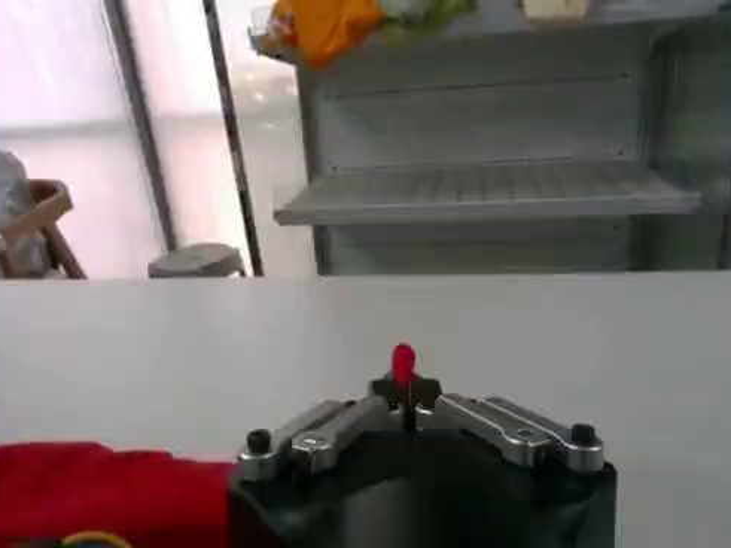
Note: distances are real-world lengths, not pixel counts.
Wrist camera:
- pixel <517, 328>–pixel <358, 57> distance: 1111 millimetres
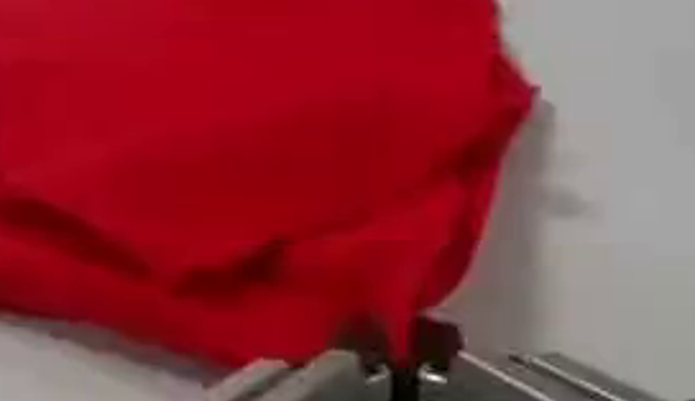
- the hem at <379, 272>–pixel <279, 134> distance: 92 millimetres
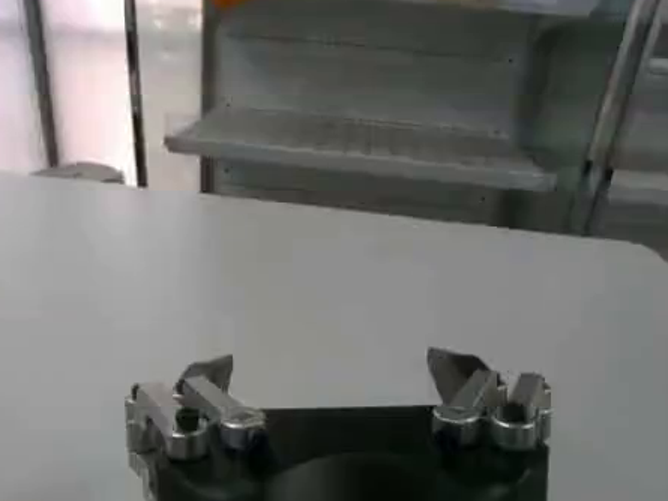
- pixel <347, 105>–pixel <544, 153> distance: 556 millimetres
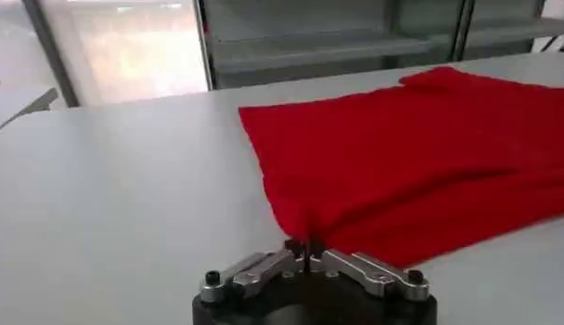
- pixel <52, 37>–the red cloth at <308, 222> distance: 1743 millimetres
